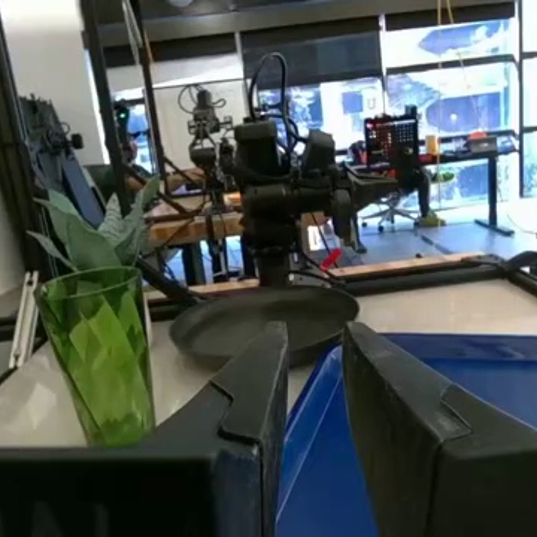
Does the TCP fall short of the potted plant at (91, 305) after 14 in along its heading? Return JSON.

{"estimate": false}

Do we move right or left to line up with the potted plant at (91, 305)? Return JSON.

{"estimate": "left"}

